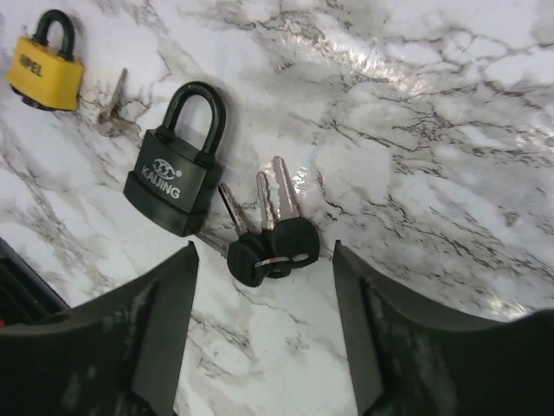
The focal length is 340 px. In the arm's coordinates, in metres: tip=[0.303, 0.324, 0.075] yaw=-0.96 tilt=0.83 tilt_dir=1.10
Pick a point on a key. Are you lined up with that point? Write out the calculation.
Key: at (295, 237)
Where the gripper would land if lowered straight down: (304, 233)
Offset right in the picture ~ -0.005 m
Offset up in the picture ~ -0.002 m
Picture right, in the arm's axes = (cos(yaw), sin(yaw)) = (cos(-0.96), sin(-0.96)) = (0.574, -0.819)
Picture up, in the arm's axes = (-sin(yaw), cos(yaw)) = (0.819, 0.574)
Move = offset right * picture right + offset up * picture up = -0.005 * (0.574, -0.819) + (-0.002) * (0.819, 0.574) = (-0.005, 0.003) m
Goal = tip + move = (0.303, 0.324) + (-0.005, 0.003) = (0.298, 0.327) m
Distance to move = sqrt((-0.005)**2 + 0.003**2) = 0.006 m
Lined up (within 0.02 m)? 0.006 < 0.02, so yes
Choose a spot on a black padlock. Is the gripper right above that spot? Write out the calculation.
Black padlock: at (171, 182)
Where the gripper would land if lowered straight down: (304, 233)
Offset right in the picture ~ -0.078 m
Offset up in the picture ~ 0.028 m
Picture right, in the arm's axes = (cos(yaw), sin(yaw)) = (cos(-0.96), sin(-0.96)) = (0.574, -0.819)
Picture up, in the arm's axes = (-sin(yaw), cos(yaw)) = (0.819, 0.574)
Move = offset right * picture right + offset up * picture up = -0.078 * (0.574, -0.819) + 0.028 * (0.819, 0.574) = (-0.022, 0.080) m
Goal = tip + move = (0.303, 0.324) + (-0.022, 0.080) = (0.281, 0.404) m
Distance to move = sqrt((-0.022)**2 + 0.080**2) = 0.083 m
Lined up (within 0.02 m)? 0.083 >= 0.02, so no
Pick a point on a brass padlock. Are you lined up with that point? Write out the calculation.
Brass padlock: at (45, 74)
Where the gripper would land if lowered straight down: (304, 233)
Offset right in the picture ~ -0.187 m
Offset up in the picture ~ 0.101 m
Picture right, in the arm's axes = (cos(yaw), sin(yaw)) = (cos(-0.96), sin(-0.96)) = (0.574, -0.819)
Picture up, in the arm's axes = (-sin(yaw), cos(yaw)) = (0.819, 0.574)
Move = offset right * picture right + offset up * picture up = -0.187 * (0.574, -0.819) + 0.101 * (0.819, 0.574) = (-0.025, 0.211) m
Goal = tip + move = (0.303, 0.324) + (-0.025, 0.211) = (0.278, 0.535) m
Distance to move = sqrt((-0.025)**2 + 0.211**2) = 0.212 m
Lined up (within 0.02 m)? 0.212 >= 0.02, so no
